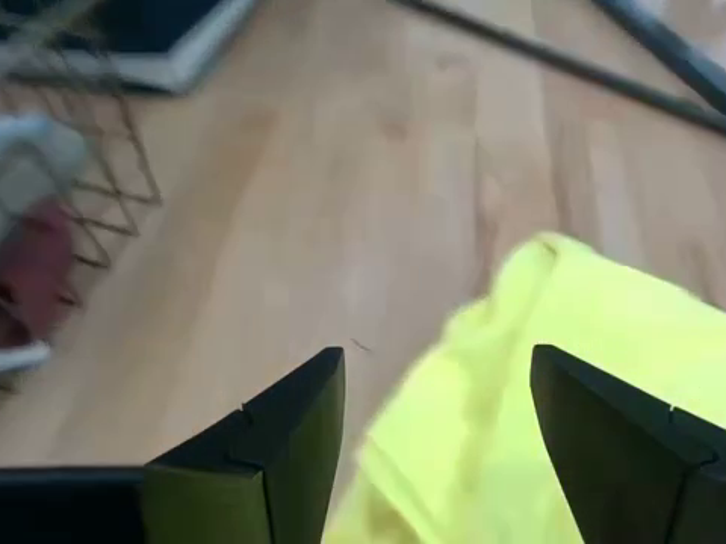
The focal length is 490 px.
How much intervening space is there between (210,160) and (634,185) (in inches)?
10.49

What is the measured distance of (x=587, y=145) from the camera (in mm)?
310

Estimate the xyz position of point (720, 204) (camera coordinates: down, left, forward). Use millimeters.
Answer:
(-40, -210, 275)

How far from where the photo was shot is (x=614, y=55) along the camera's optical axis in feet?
1.202

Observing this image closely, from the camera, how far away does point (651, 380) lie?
16.2 centimetres

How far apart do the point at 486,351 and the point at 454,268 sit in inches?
3.47

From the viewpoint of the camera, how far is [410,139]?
32.4 cm

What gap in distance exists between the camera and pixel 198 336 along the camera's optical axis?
249 mm

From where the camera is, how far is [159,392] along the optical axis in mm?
232

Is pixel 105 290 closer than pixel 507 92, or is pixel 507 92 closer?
pixel 105 290

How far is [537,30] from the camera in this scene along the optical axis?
390 mm

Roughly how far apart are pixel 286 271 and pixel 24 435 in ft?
0.459

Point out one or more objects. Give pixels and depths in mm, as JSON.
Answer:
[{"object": "yellow cloth", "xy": [628, 348], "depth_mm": 170}]

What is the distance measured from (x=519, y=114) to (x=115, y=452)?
30.8 cm

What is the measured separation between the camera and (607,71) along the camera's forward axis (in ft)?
1.131

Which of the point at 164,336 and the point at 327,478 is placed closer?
the point at 327,478

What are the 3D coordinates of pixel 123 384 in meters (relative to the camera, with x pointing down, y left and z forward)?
(0.053, 0.113, 0.236)

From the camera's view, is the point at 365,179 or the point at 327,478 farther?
the point at 365,179
